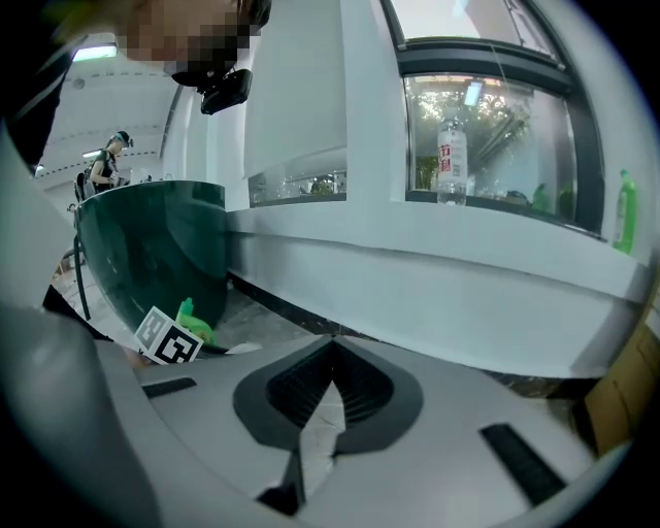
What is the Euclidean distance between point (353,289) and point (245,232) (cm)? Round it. Around 47 centimetres.
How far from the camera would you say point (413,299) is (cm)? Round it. Its depth is about 30 centimetres.
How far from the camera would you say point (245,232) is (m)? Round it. About 0.56 metres.
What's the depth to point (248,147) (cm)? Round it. It's about 69 centimetres away.
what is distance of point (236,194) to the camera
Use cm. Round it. Roughly 77 centimetres from the viewpoint.
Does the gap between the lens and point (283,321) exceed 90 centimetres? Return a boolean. False
